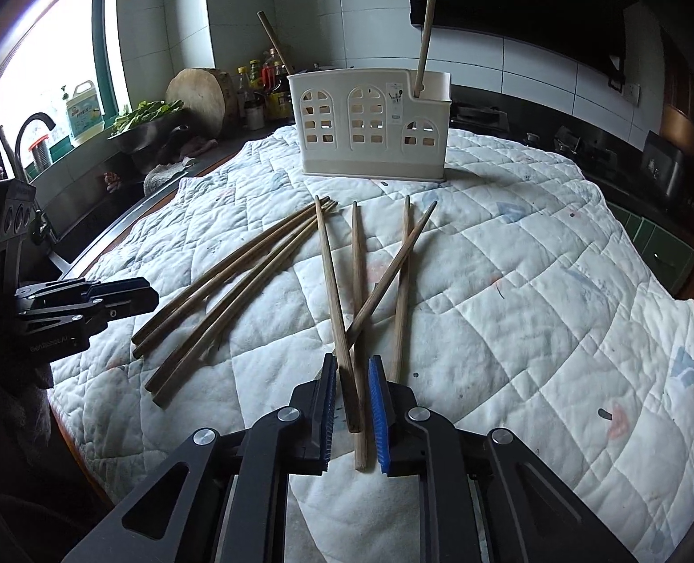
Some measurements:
Depth check: is the point at (161,212) in front of the point at (417,333) from the camera's point of view? (Y/N)
=> N.
Give me the range from the camera to the point at (482,151). (in cm)
=> 42.0
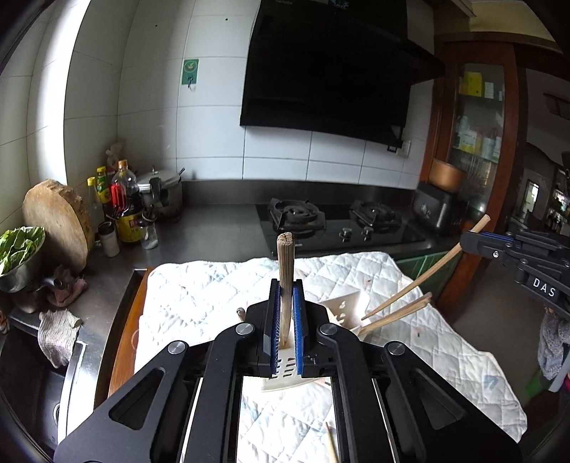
Depth check: is the point at (403,259) in front of the point at (213,289) from the camera's point of view? (Y/N)
=> N.
Give me the range from the camera to the point at (107,243). (in cm)
=> 53.4
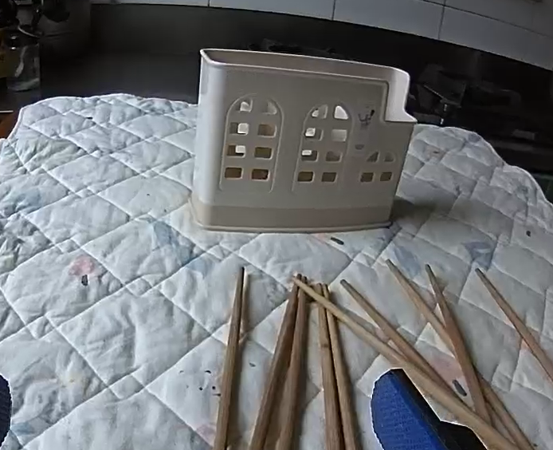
Depth check: is the point at (407,262) in front of the point at (457,436) from the camera's point of view? (Y/N)
=> N.
Give me the range from the camera to the point at (16,195). (in cm)
=> 42.2
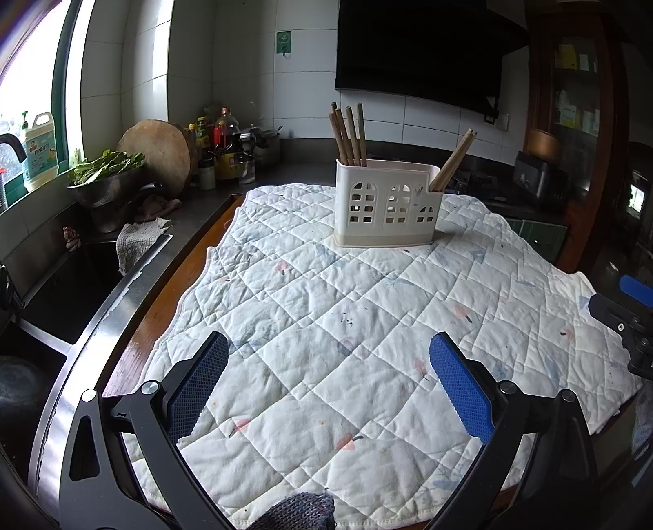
Depth check: is the point at (419,293) in front of the point at (448,417) from the camera's point of view? (Y/N)
=> N.
Give me the range from the camera to the point at (338,128). (in cm)
=> 30.8
